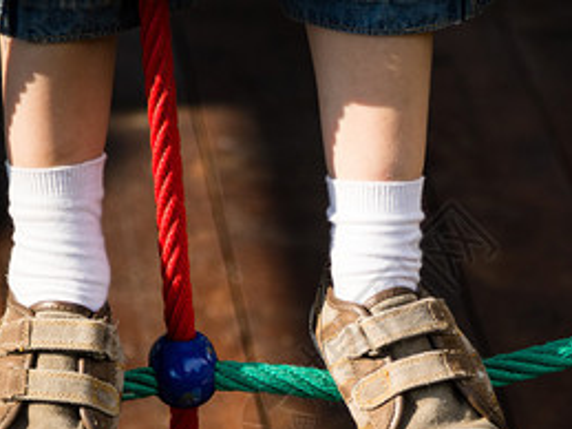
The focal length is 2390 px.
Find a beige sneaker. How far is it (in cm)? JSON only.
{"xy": [45, 416], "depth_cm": 113.6}
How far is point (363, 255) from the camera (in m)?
1.181
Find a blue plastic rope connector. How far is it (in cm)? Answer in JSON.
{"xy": [184, 370], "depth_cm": 117.2}
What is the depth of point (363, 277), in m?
1.182
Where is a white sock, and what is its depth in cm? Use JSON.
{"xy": [58, 235], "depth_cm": 117.3}
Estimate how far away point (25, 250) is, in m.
1.179
